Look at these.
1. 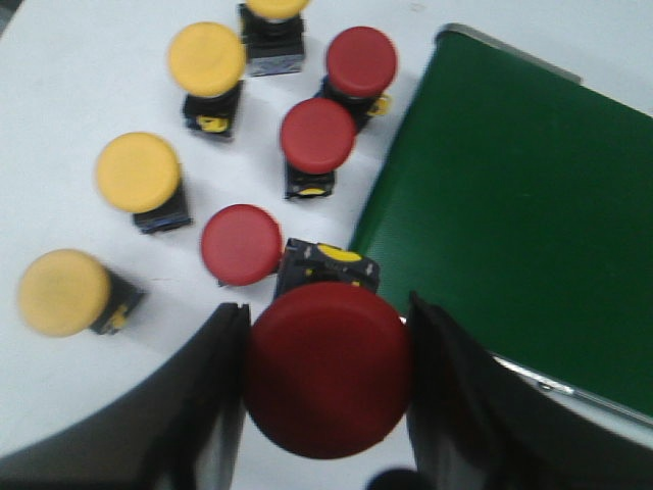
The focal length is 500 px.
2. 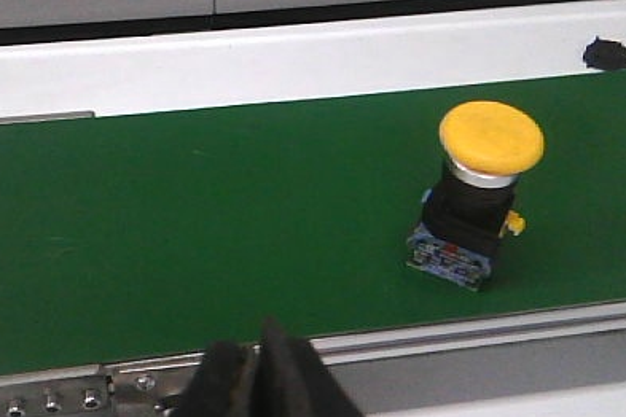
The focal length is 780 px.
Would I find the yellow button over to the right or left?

right

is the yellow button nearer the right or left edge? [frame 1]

left

